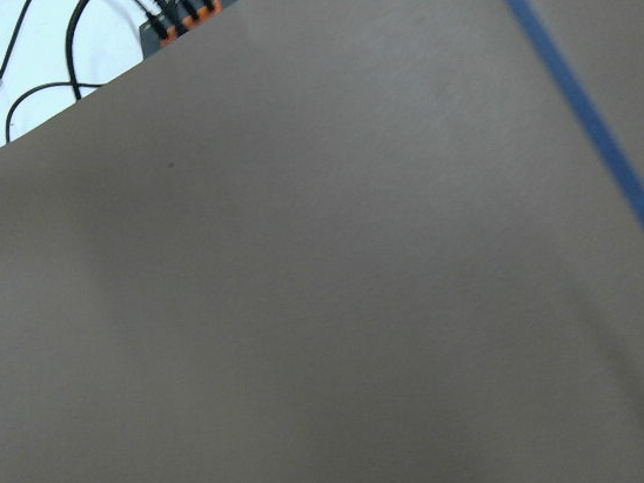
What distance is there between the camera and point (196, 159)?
1.086 feet

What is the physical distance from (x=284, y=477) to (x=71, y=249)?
193mm

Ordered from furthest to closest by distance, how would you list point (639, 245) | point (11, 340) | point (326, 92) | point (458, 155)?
point (11, 340) > point (326, 92) > point (458, 155) > point (639, 245)

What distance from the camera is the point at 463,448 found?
258 millimetres

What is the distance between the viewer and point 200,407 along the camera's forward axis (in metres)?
0.298

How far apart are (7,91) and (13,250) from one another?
0.835 feet

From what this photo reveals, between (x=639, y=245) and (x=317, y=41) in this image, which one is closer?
(x=639, y=245)

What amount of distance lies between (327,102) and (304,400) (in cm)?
16.7

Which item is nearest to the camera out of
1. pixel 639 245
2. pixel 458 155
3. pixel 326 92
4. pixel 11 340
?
pixel 639 245

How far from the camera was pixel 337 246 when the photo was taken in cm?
29.6

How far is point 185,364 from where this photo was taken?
305 millimetres

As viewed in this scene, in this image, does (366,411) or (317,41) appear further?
(317,41)

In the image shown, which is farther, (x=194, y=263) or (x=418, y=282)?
(x=194, y=263)

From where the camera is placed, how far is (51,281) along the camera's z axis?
0.341 metres

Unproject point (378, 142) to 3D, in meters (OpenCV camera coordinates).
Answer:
(0.032, -0.055, 0.302)

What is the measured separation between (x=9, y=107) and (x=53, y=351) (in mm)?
308

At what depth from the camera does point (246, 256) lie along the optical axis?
1.014 ft

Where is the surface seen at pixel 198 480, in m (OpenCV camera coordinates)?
(-0.067, 0.128, 0.289)

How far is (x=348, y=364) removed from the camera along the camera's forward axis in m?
0.281

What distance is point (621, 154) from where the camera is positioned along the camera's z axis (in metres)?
0.267

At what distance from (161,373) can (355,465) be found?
0.396 feet

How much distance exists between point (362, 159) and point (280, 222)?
0.058m

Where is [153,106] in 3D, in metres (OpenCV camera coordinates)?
(-0.108, -0.086, 0.347)
